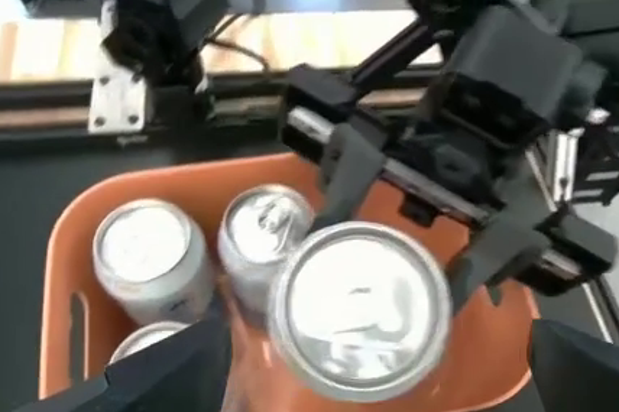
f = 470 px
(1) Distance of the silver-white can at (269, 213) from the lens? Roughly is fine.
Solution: 289 mm
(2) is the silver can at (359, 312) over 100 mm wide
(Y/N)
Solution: N
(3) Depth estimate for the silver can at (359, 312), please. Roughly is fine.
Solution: 159 mm
